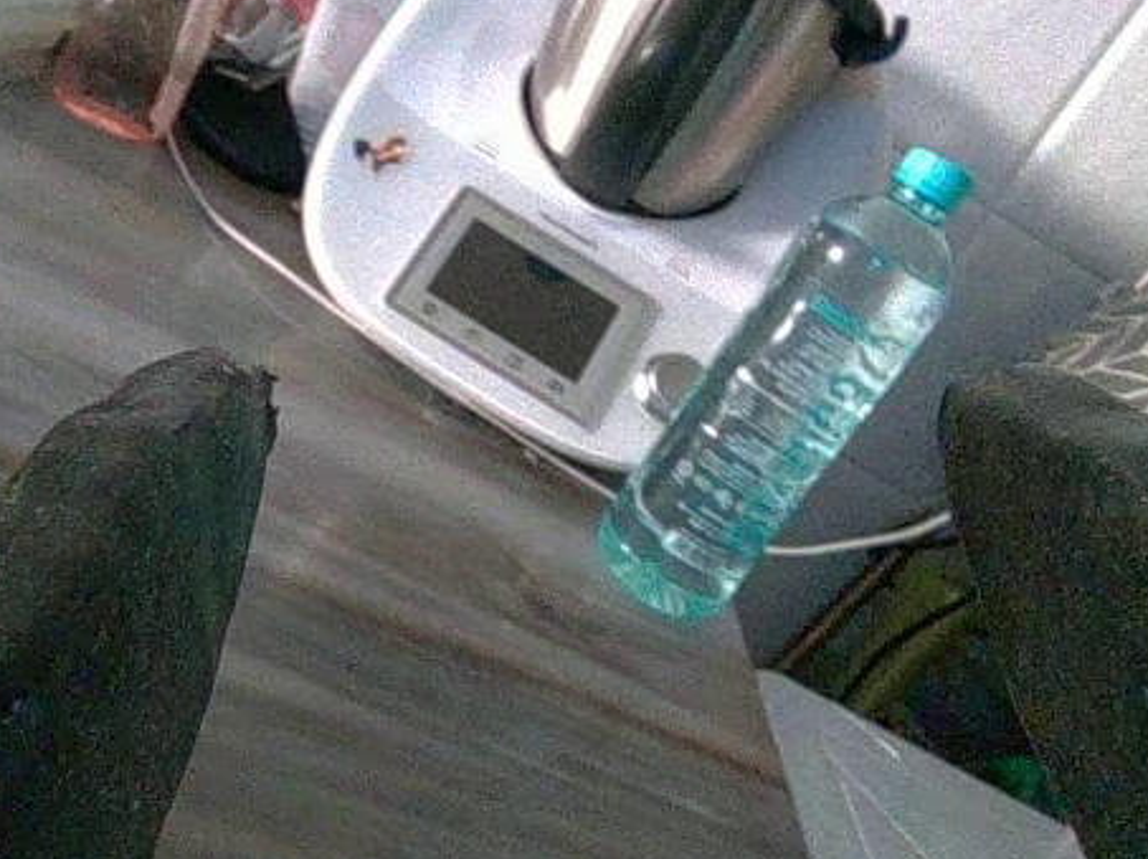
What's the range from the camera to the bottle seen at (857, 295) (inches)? 16 inches or so.
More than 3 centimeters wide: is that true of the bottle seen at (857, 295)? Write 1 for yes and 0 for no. 1
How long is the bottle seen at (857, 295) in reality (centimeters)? Best guess, 22 centimeters.
